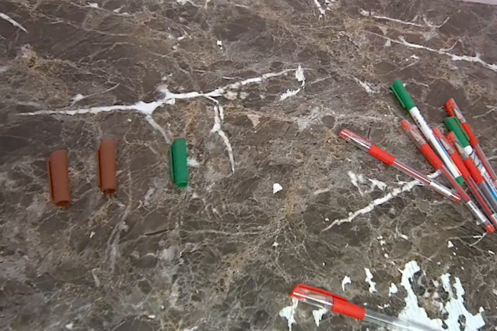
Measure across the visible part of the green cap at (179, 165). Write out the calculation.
Actual size ≈ 4.3 cm
Edges: (177, 139), (181, 188)
Size in pixels = √((181 - 177)² + (188 - 139)²) = 49 px
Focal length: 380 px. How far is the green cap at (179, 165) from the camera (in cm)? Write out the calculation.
Depth = focal length · actual size / size in pixels = 380 · 4.3 / 49 = 33.3 cm
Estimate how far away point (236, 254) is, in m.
0.32
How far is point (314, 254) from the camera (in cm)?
34.3
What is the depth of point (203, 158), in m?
0.35
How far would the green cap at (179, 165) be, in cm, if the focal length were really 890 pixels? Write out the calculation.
Depth = focal length · actual size / size in pixels = 890 · 4.3 / 49 = 78.1 cm
